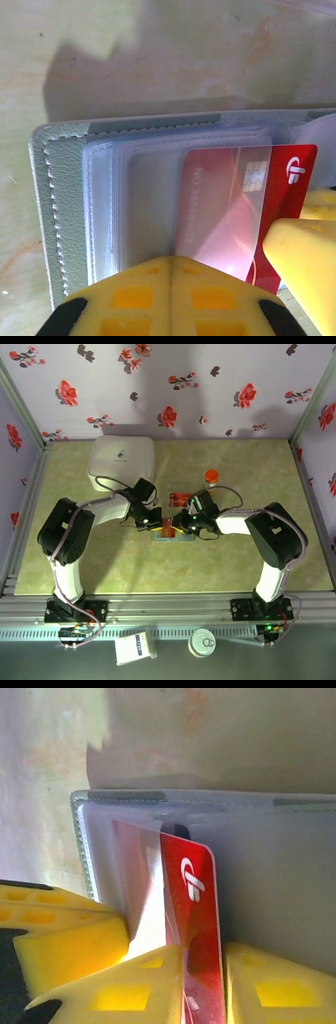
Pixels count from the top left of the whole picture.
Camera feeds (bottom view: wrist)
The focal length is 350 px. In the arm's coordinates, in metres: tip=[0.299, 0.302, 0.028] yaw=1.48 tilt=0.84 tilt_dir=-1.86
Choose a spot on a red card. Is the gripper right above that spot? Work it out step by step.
Red card: pixel (191, 877)
Spot straight below the gripper: (202, 960)
Gap right in the image ≈ -0.004 m
Gap up in the image ≈ 0.023 m
Image right, in the arm's axes = (cos(yaw), sin(yaw)) = (cos(1.48), sin(1.48)) = (0.091, 0.996)
Image up, in the arm's axes = (-sin(yaw), cos(yaw)) = (-0.996, 0.091)
Move = gap right × image right + gap up × image up = -0.004 × (0.091, 0.996) + 0.023 × (-0.996, 0.091) = (-0.023, -0.002) m
Goal = tip + move = (0.299, 0.302) + (-0.023, -0.002) = (0.276, 0.300) m
Distance to move = √((-0.023)² + (-0.002)²) = 0.023 m
Lined up (within 0.02 m)? 0.023 ≥ 0.02, so no
